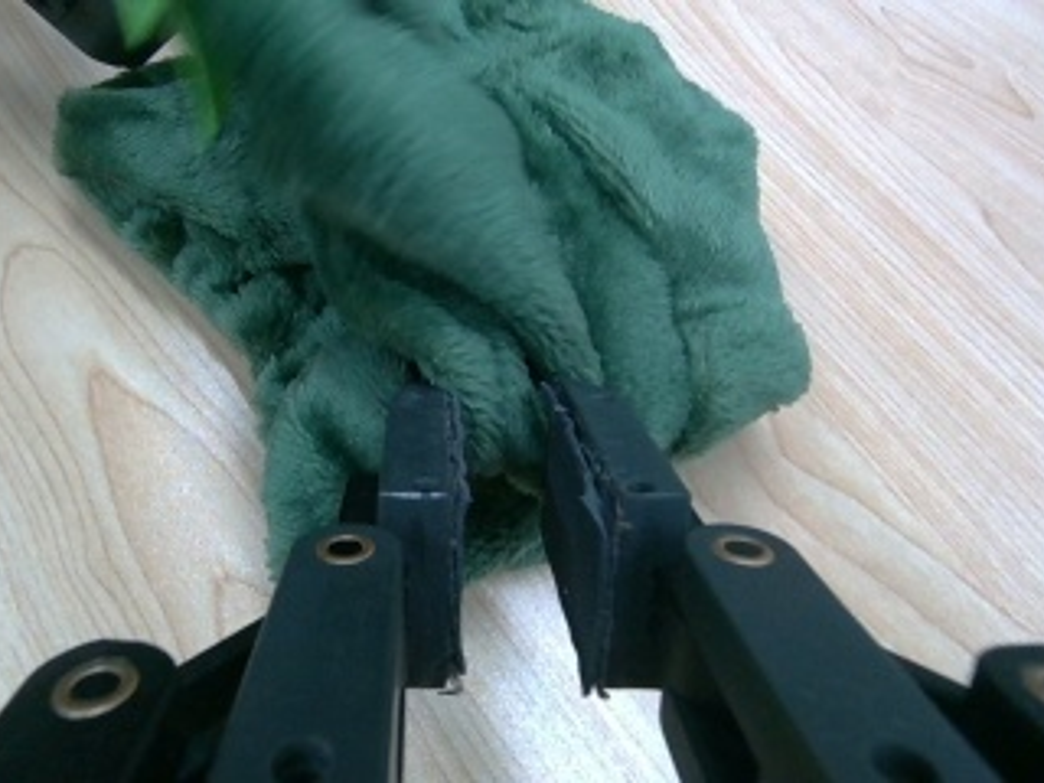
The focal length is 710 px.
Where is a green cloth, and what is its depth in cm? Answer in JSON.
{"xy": [458, 213], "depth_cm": 9.7}
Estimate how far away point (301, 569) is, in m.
0.065
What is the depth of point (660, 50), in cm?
15.1
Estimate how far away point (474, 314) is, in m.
0.097
